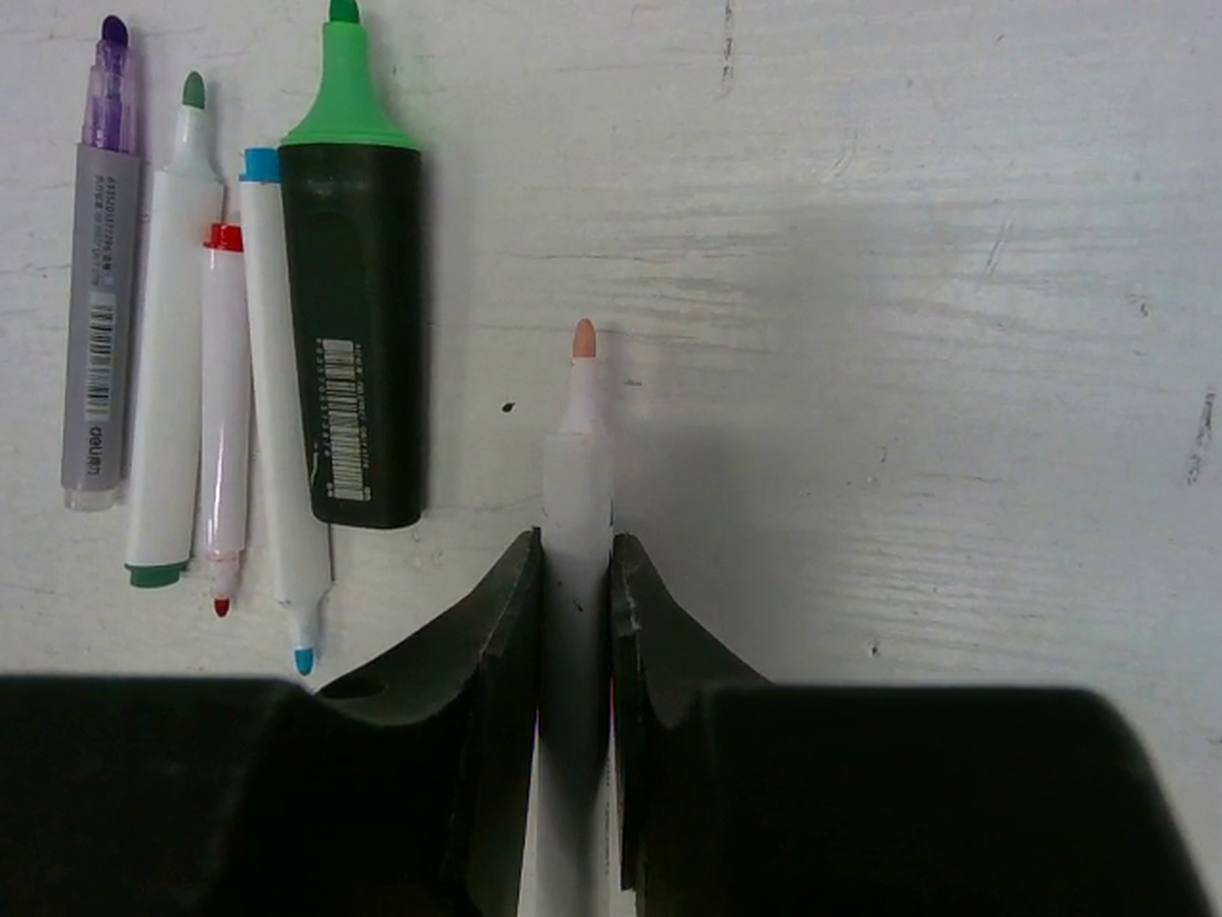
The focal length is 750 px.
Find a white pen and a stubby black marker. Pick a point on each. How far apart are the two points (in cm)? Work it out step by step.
White pen: pixel (188, 191), depth ~ 15.0 cm
Stubby black marker: pixel (350, 167), depth ~ 13.3 cm
Difference in the image plane ~ 3.9 cm
Depth difference = 15.0 - 13.3 = 1.7 cm
Distance = sqrt(difference in the image plane**2 + depth difference**2) = sqrt(3.9**2 + 1.7**2) = 4.3 cm
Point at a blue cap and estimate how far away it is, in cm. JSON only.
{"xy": [260, 157], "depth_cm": 14.2}
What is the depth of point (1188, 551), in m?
0.13
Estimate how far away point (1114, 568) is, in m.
0.13
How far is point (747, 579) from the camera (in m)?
0.15
